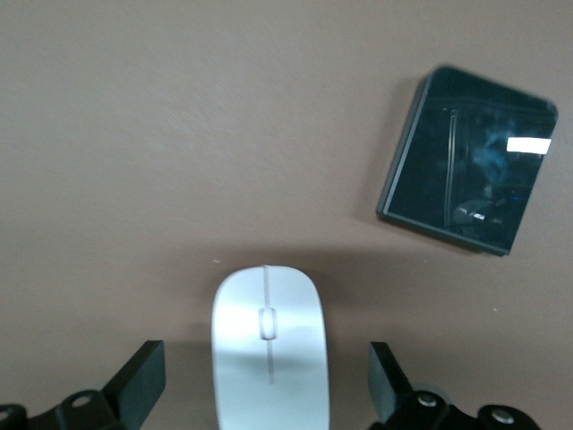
If you stood in front of the camera, facing it, which way, right or left, would you turn your head to look straight at the phone? Answer: left
In a horizontally flipped copy of this image, which side of the white mouse would the phone be on, right or left? Answer: left
